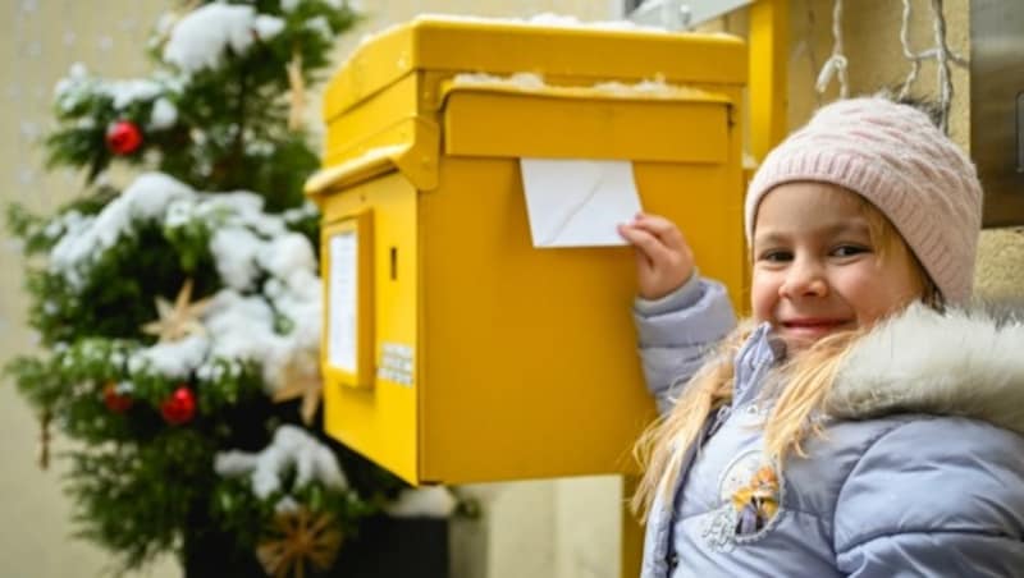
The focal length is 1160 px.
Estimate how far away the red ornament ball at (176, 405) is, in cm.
204.1
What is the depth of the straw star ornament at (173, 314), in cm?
213.3
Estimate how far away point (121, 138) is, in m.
2.215
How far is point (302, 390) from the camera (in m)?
2.104
